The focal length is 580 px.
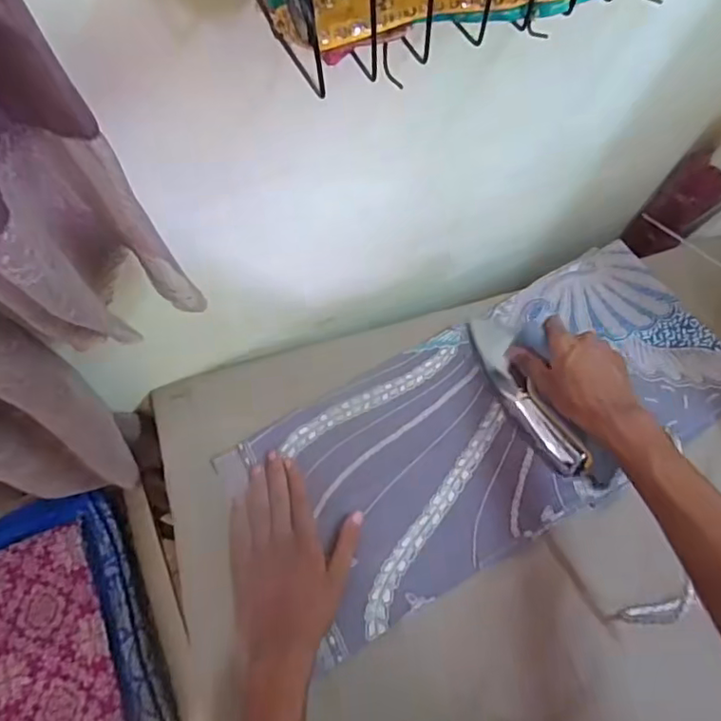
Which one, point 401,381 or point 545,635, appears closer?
point 545,635

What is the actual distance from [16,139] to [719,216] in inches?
32.80

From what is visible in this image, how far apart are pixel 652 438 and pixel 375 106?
0.352 metres

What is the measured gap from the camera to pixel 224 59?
13.34 inches

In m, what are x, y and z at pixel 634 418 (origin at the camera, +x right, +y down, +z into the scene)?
(0.236, 0.049, 0.490)

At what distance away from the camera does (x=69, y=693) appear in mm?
651

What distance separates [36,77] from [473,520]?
1.752 feet

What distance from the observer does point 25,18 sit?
245 mm

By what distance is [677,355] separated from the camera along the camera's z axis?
688 millimetres

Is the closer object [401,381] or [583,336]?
[583,336]

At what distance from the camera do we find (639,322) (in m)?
0.705

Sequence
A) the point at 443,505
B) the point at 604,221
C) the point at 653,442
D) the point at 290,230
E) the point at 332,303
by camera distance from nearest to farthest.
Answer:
the point at 653,442 < the point at 290,230 < the point at 443,505 < the point at 332,303 < the point at 604,221

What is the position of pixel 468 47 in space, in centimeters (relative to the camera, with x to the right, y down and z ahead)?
(8.4, -24.1, 41.5)

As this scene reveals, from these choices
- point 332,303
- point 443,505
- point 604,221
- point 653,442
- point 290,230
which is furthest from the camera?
point 604,221

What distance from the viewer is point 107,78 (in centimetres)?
31.7

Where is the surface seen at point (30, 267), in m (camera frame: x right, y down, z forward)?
(-0.181, -0.053, 0.326)

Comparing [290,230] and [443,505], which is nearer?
[290,230]

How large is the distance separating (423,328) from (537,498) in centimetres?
27.0

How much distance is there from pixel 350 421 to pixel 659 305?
420 mm

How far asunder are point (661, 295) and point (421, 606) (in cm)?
47.9

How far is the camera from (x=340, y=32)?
0.236m

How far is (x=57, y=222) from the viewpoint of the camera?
37.0 cm

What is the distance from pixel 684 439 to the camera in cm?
67.1
